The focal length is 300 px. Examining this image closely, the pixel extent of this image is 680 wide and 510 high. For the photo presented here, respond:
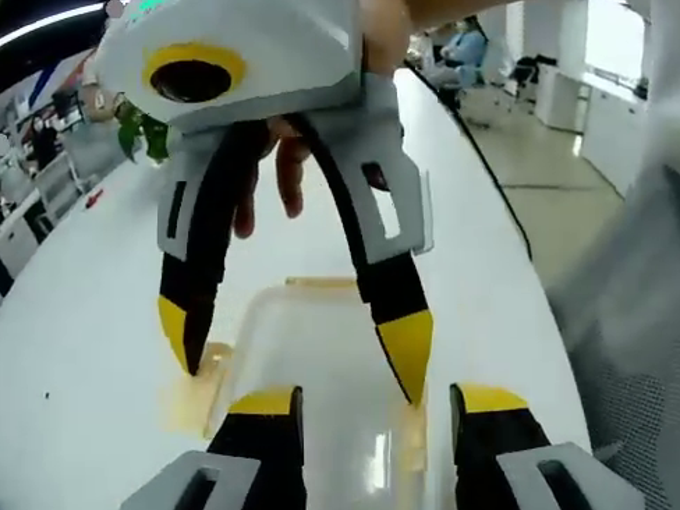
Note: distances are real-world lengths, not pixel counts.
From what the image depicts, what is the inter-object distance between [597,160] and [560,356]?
287.4 cm

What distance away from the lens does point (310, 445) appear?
18.1cm

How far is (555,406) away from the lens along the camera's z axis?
159mm

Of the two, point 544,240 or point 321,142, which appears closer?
point 321,142

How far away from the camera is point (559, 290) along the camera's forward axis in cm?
23.0

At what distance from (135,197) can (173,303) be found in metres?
0.632

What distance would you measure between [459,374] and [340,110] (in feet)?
0.661

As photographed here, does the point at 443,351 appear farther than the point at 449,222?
No

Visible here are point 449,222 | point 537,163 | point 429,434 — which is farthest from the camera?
point 537,163

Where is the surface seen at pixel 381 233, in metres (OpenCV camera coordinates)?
(0.015, -0.008, 0.104)

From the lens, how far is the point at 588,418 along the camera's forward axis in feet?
0.511

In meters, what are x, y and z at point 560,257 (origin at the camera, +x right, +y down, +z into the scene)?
(1.172, 0.018, 1.260)

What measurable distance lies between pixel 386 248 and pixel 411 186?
24mm

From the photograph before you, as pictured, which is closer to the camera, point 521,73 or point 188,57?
point 188,57

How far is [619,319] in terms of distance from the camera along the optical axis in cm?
16.0

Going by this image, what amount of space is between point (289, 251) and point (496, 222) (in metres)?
0.256

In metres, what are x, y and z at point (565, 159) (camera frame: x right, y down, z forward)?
(2.022, -0.878, 2.012)

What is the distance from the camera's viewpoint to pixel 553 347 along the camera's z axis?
196 mm

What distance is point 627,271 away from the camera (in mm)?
158

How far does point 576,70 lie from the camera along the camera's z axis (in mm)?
2171

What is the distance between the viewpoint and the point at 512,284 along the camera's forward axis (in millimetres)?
255

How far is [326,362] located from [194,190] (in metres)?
0.171

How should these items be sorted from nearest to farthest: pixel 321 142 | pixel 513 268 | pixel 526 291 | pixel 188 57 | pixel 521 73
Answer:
pixel 188 57
pixel 321 142
pixel 526 291
pixel 513 268
pixel 521 73
